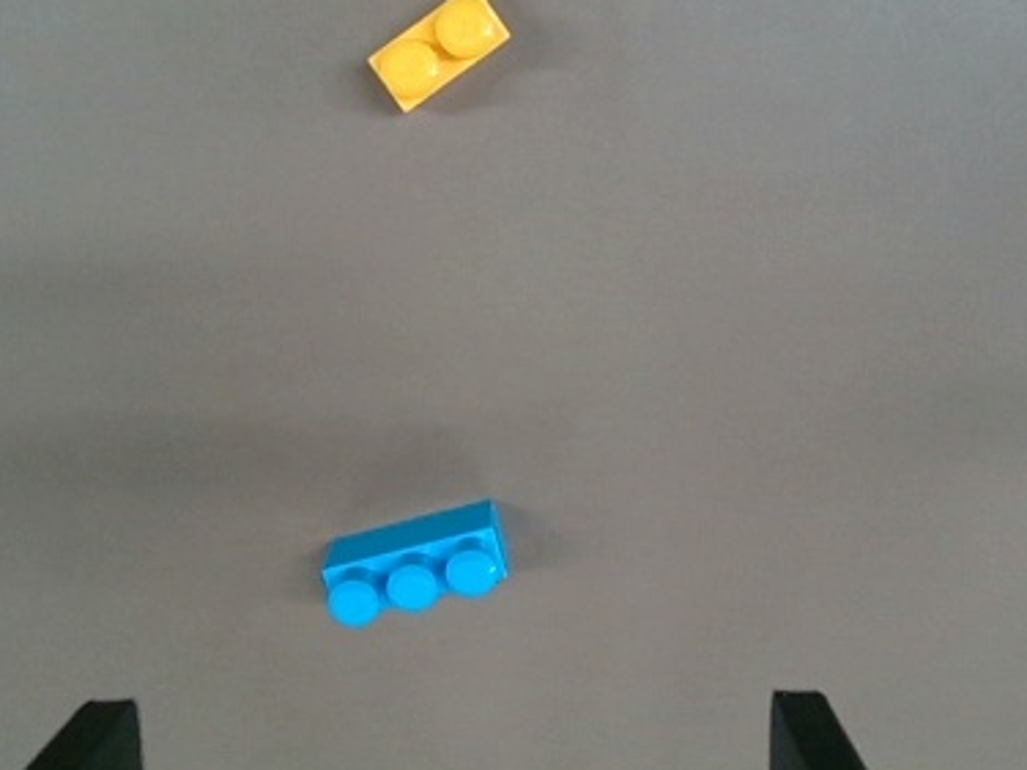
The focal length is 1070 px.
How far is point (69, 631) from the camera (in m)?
0.606
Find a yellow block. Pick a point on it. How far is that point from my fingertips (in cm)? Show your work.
Where the fingertips would meet: pixel (462, 714), depth ~ 16.4 cm
Yellow block: pixel (439, 47), depth ~ 49.4 cm
Ahead = object depth - fingertip depth = 49.4 - 16.4 = 33.0 cm
Right of the fingertips ~ -3.1 cm
Down from the fingertips ~ -18.6 cm
Distance = sqrt(ahead**2 + right**2 + down**2) = sqrt(33.0**2 + (-3.1)**2 + (-18.6)**2) = 38.0 cm
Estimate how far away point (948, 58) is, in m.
0.549
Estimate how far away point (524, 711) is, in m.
0.634
